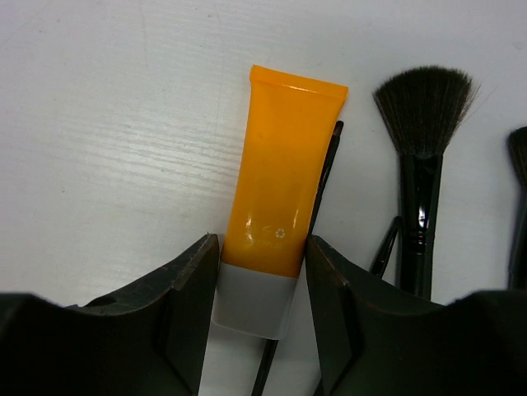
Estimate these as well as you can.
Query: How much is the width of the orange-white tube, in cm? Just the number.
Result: 3.3
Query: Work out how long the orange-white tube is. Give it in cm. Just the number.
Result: 11.3
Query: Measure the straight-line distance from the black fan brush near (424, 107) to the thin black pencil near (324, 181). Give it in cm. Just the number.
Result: 5.5
